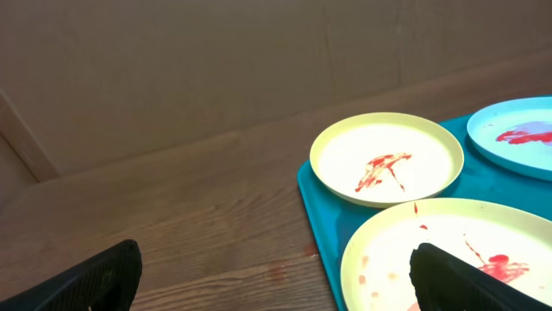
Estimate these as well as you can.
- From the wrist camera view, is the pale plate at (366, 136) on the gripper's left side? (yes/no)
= No
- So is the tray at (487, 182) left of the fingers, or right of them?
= right
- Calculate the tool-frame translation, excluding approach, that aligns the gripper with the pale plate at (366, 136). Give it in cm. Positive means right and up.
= [13.5, -8.6]
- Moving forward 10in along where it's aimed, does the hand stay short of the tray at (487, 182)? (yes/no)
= No
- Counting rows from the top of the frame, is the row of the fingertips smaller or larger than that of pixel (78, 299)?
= Smaller
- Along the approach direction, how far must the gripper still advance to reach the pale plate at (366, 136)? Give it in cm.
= 31.9
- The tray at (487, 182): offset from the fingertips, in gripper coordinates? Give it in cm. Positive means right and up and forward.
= [23.7, -9.2, 19.7]
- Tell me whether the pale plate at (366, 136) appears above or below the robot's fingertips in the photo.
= Above
